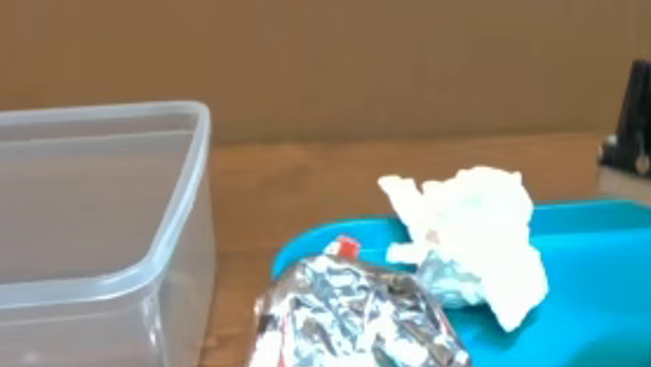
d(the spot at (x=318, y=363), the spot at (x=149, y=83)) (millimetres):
371
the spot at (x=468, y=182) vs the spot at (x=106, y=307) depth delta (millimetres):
142
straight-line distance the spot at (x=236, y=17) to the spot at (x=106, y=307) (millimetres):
364
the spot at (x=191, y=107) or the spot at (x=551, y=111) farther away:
spot at (x=551, y=111)
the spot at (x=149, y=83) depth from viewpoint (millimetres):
629
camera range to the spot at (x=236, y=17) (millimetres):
598
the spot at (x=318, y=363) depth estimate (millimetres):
319
